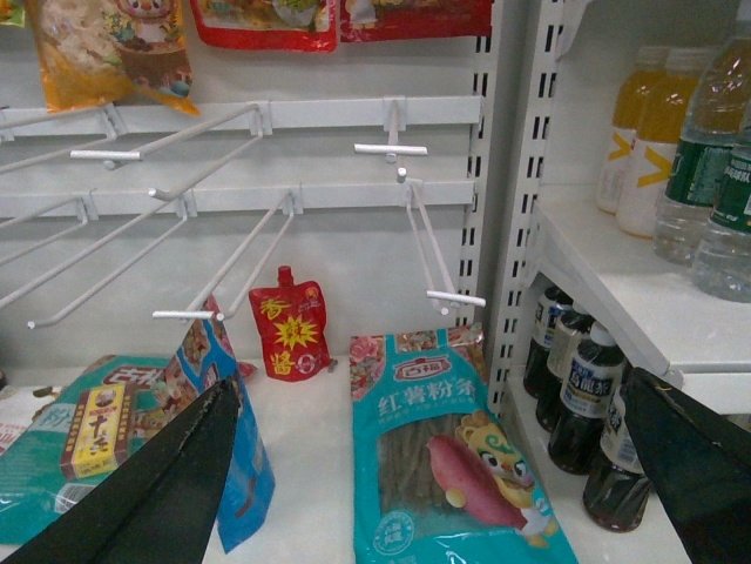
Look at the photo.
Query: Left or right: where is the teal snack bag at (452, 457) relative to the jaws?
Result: Right
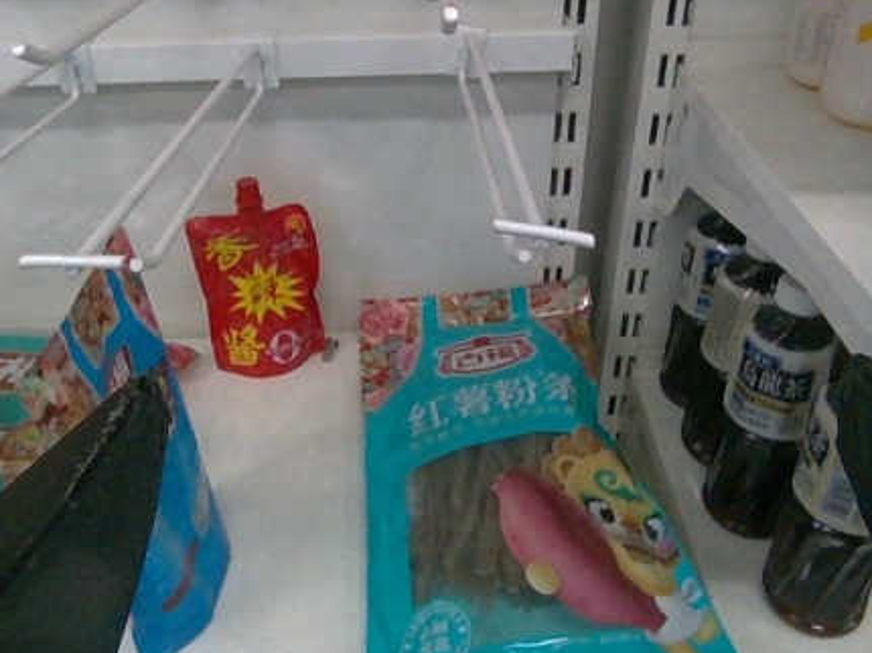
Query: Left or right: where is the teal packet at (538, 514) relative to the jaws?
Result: Right
